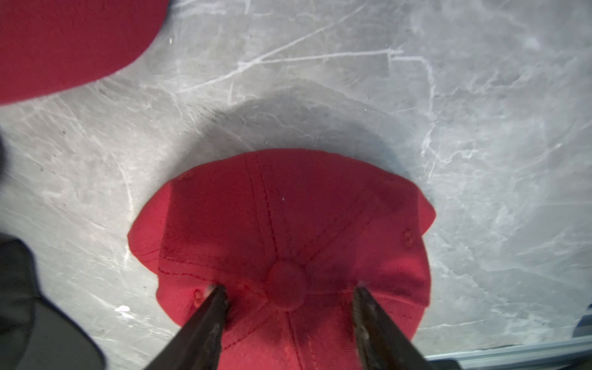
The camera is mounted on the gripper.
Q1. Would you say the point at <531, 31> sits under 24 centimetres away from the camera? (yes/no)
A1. Yes

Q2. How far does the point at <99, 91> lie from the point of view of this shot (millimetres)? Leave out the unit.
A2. 130

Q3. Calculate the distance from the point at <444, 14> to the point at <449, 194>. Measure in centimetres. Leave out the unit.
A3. 11.5

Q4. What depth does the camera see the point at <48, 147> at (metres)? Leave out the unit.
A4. 0.142

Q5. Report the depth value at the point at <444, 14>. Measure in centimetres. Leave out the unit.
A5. 12.0

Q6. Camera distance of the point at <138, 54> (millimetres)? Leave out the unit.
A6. 109

